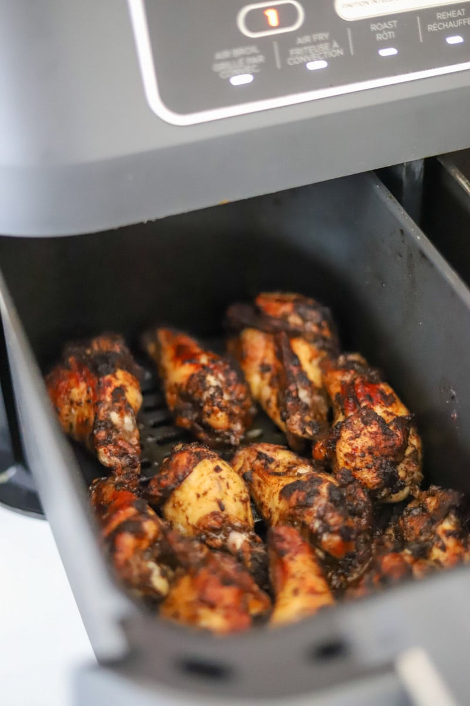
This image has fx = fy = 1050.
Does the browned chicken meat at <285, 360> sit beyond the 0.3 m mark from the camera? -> Yes.
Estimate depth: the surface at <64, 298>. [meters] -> Approximately 0.503 m.
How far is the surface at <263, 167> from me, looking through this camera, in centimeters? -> Roughly 39.6 cm from the viewpoint.
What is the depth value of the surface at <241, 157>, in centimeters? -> Close to 38.9 cm.
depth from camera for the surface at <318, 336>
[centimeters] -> Maybe 51.2 cm.
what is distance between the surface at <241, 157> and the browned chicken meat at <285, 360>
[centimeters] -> Around 13.3 cm, point to point.
